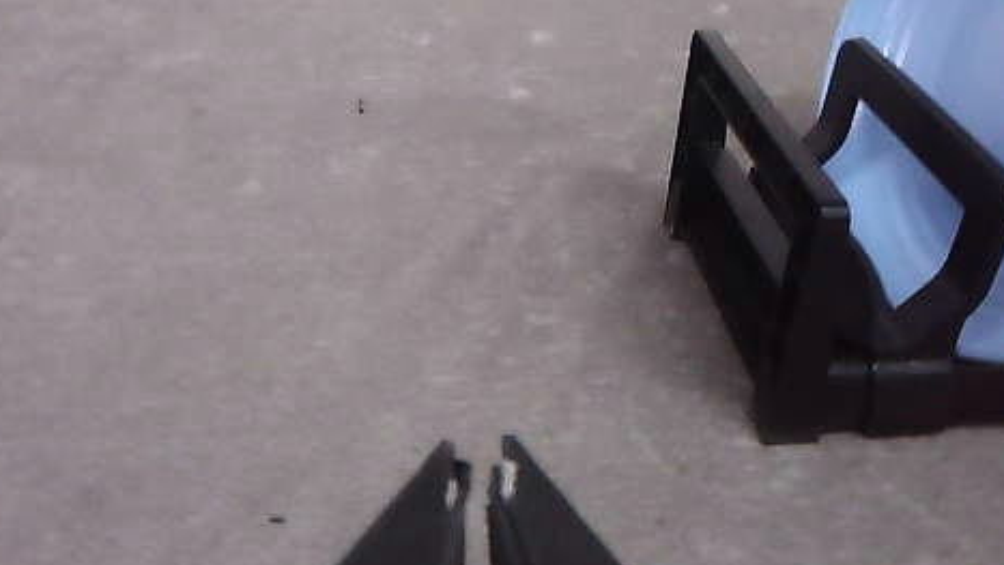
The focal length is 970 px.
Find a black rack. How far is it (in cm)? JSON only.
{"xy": [839, 359], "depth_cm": 28.1}
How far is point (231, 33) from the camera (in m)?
0.548
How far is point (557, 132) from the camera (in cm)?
44.8
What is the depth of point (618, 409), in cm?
29.6
